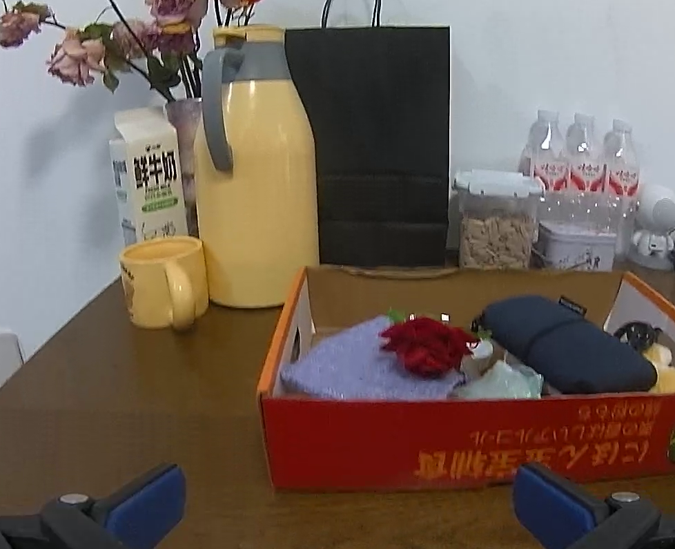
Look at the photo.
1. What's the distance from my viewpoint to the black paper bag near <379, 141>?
approx. 653 mm
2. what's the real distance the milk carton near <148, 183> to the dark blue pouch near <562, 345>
approx. 515 mm
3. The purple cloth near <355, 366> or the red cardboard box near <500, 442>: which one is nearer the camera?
the red cardboard box
